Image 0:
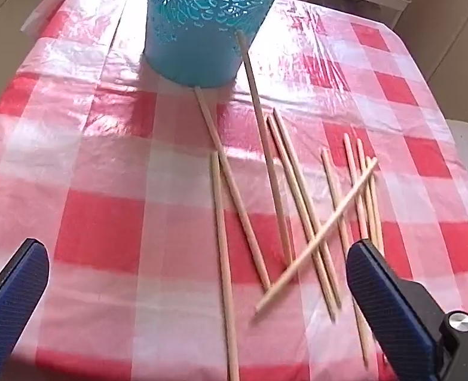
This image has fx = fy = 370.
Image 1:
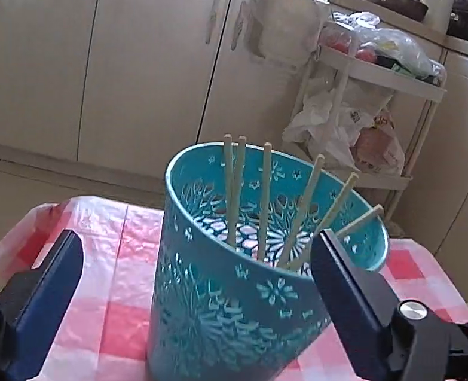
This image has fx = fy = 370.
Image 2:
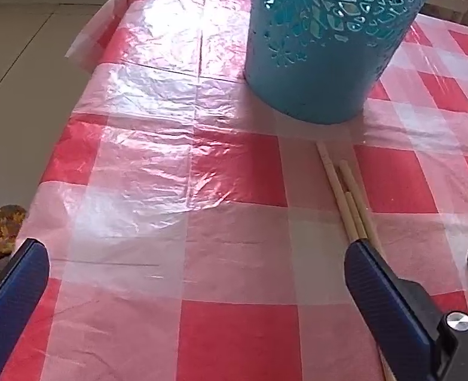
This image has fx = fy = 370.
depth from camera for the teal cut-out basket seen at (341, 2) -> 17.3 centimeters.
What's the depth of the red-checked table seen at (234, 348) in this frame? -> 15.3 centimeters.
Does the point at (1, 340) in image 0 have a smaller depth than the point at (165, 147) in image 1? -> Yes.
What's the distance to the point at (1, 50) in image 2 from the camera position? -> 88.9 centimeters.
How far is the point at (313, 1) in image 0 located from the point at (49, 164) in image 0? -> 100.5 centimeters.
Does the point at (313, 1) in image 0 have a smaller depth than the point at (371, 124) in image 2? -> No.
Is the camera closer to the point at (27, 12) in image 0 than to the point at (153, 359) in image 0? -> No.
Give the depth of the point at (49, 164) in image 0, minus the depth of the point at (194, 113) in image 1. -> -83.5 centimeters.
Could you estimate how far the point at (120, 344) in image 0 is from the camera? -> 19.4 centimeters.
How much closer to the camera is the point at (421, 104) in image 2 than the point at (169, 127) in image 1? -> 80.2 centimeters.
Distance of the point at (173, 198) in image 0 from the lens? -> 26.4 centimeters.
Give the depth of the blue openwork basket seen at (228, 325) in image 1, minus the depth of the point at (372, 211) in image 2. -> -4.1 centimeters.
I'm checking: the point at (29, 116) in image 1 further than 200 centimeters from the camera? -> No.
